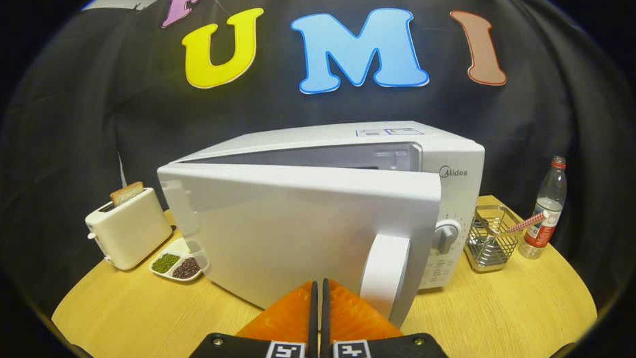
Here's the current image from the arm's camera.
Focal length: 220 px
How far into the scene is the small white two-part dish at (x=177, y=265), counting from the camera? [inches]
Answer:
15.5 inches.
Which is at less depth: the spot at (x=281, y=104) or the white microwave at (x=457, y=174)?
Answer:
The white microwave at (x=457, y=174).
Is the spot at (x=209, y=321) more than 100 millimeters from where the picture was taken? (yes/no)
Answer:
Yes.
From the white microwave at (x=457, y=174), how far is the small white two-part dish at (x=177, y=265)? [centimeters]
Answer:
54.0 centimeters.
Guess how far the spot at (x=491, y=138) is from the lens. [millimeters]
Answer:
477 millimeters.
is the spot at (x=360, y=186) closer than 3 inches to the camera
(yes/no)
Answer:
No.
